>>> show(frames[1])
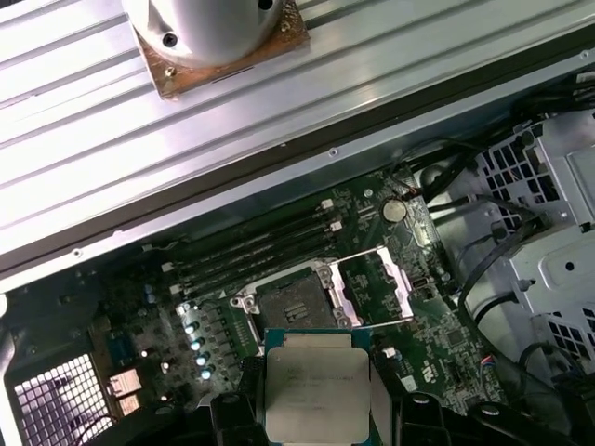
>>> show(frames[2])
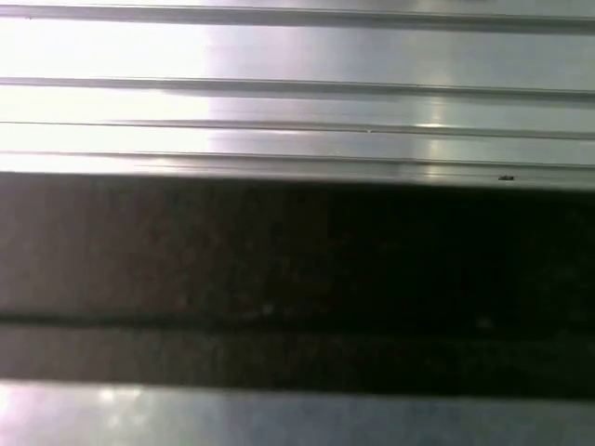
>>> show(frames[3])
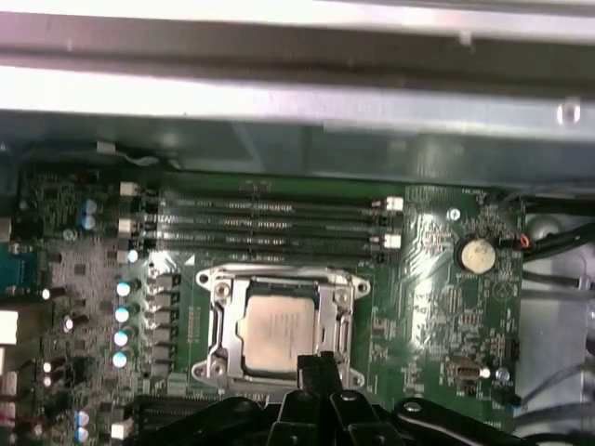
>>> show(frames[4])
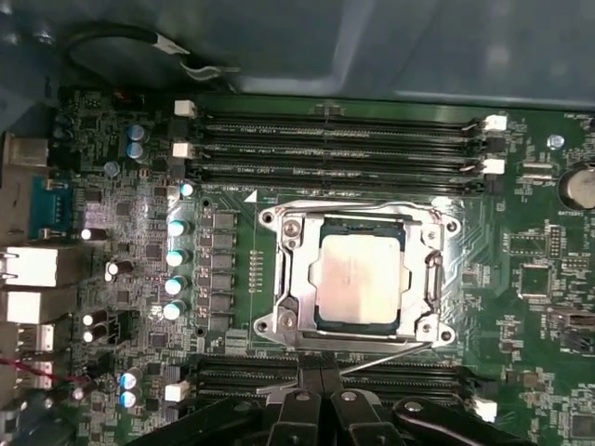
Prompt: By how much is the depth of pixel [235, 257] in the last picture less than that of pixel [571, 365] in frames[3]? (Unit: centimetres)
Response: 4.5

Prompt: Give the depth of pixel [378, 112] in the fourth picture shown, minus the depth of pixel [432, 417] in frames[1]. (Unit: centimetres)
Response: 8.7

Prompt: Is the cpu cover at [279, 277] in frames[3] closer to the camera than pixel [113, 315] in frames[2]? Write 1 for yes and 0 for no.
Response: 0

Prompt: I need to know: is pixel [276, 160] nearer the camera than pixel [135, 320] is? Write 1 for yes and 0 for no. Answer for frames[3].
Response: 1

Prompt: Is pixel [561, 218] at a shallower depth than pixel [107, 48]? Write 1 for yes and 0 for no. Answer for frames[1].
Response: 1

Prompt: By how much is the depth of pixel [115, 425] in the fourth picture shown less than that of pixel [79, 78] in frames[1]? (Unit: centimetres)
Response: 17.7

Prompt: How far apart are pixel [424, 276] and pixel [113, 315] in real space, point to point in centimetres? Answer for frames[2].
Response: 14.6

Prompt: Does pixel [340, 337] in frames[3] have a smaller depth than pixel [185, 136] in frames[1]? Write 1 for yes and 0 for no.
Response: 1

